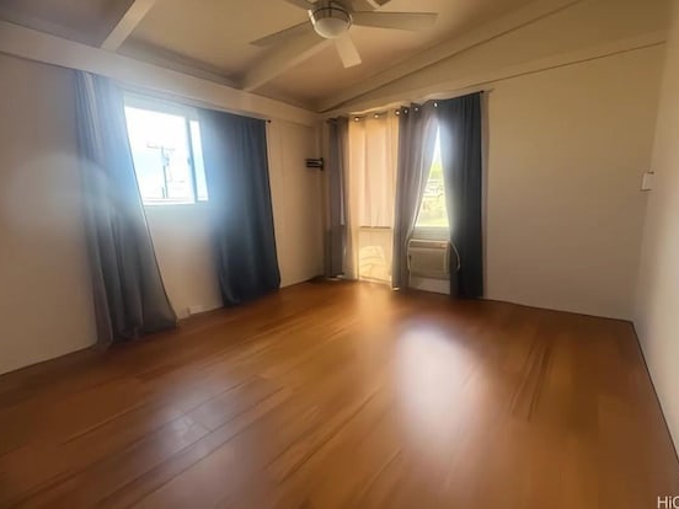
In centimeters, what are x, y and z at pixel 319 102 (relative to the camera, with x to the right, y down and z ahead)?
(-28, -225, 488)

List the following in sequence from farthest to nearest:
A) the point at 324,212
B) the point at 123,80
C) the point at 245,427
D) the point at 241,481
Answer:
the point at 324,212 > the point at 123,80 > the point at 245,427 > the point at 241,481

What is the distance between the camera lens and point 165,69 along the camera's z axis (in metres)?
3.30

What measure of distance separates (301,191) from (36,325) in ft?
10.6

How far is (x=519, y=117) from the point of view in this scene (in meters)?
3.32

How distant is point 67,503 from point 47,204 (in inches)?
89.7

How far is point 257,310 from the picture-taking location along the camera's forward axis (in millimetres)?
3863

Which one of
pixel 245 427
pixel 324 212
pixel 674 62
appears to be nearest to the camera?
pixel 245 427

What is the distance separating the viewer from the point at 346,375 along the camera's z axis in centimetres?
232

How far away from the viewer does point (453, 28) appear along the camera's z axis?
329 centimetres

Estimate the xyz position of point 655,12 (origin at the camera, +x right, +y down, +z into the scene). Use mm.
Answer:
(2653, -2027, 2556)

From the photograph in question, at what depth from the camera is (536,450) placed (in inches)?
59.8

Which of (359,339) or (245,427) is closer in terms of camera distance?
(245,427)

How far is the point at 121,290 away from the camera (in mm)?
3105

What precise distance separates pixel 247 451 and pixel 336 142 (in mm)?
4066

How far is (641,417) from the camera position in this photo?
170 cm

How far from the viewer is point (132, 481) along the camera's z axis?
5.04ft

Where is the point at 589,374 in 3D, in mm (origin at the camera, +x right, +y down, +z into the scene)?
(1740, 830, 2143)

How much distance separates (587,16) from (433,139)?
173cm

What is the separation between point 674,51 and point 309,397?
11.8 feet

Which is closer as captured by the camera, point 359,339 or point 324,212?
point 359,339

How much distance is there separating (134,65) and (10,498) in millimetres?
3189

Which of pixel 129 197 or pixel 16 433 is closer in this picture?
pixel 16 433
